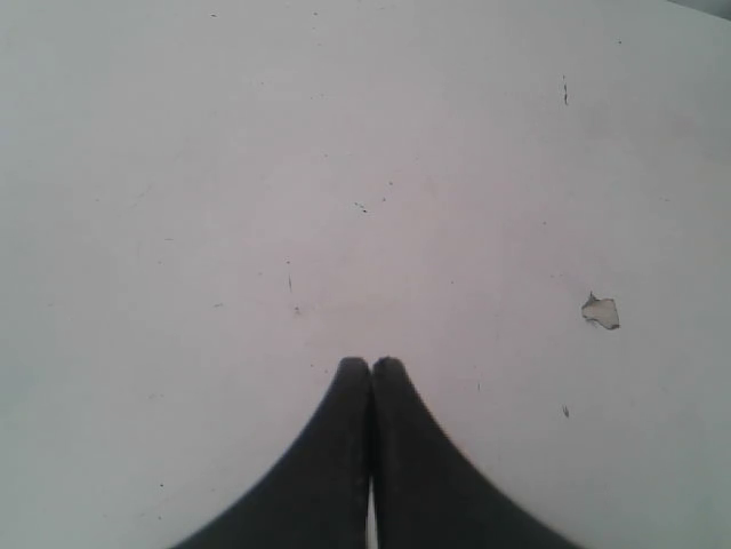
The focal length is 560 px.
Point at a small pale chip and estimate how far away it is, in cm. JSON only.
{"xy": [600, 311], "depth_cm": 30.8}
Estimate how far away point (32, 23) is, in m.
0.37
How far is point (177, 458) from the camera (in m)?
0.21
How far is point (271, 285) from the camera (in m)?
0.28
